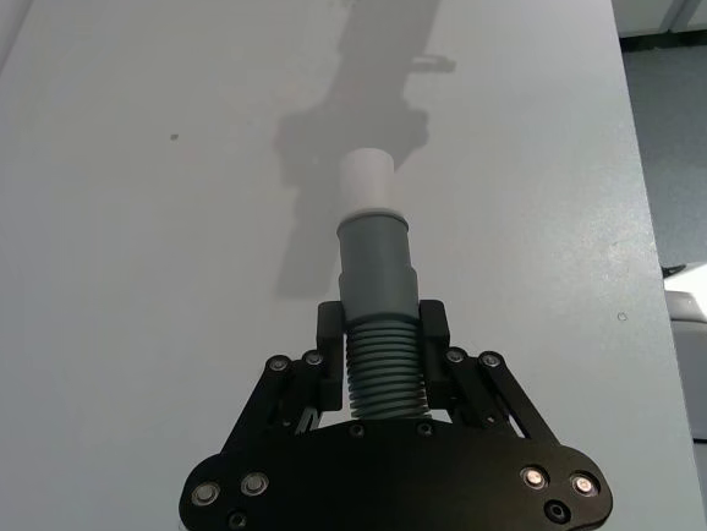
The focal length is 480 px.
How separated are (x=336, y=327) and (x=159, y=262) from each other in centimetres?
15.9

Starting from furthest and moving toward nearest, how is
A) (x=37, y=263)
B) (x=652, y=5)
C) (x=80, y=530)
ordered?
(x=652, y=5) → (x=37, y=263) → (x=80, y=530)

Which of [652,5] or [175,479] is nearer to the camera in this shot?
[175,479]

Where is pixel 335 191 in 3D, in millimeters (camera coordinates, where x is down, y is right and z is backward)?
(-46, -11, -298)

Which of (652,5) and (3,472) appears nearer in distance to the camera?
(3,472)

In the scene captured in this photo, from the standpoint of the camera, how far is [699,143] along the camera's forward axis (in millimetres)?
1013

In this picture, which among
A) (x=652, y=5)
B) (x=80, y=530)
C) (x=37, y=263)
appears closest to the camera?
(x=80, y=530)

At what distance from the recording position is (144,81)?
1.127 ft

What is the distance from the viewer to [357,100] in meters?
0.335

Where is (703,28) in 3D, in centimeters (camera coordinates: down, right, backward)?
(-55.3, 81.8, -109.3)

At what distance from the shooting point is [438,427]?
0.114m

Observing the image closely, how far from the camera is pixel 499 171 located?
299 millimetres

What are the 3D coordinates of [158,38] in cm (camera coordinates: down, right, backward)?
(-17.3, -14.9, -36.7)

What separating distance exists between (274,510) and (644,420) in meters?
0.213

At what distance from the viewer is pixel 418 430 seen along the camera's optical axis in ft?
0.372

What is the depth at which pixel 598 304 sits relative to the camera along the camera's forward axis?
0.855ft

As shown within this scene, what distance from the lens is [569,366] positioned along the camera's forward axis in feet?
0.812

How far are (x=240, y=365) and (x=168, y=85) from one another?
21.6 cm

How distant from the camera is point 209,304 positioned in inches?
10.37

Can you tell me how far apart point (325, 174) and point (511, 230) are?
120 mm

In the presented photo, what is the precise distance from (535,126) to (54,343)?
12.22 inches

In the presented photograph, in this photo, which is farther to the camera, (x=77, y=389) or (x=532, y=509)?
(x=77, y=389)

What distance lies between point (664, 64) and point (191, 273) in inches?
50.77
